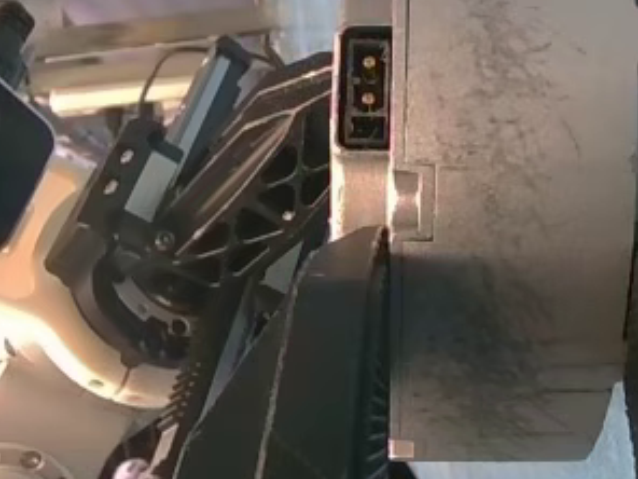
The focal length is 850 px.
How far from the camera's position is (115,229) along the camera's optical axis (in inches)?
7.99

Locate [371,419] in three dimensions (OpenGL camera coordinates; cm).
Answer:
(0.4, -1.4, -7.0)

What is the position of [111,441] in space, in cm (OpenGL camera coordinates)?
(-6.3, -6.2, -27.7)

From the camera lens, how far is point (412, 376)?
95mm

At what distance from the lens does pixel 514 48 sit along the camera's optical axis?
8.6cm

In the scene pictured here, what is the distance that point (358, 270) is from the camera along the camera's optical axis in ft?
0.266

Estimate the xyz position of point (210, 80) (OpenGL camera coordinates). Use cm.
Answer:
(-3.0, 4.4, -23.9)

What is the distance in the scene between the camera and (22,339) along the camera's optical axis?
0.845ft

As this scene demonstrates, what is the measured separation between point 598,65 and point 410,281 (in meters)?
0.030

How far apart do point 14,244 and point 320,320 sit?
0.537ft

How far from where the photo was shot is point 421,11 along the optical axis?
0.088 m

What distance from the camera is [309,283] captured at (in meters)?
0.081

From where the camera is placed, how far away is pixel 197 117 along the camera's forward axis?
0.230 metres

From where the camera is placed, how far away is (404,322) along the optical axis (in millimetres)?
91

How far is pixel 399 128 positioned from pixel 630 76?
2.4cm

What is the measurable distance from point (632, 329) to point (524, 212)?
0.017 metres

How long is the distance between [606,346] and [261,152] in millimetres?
90
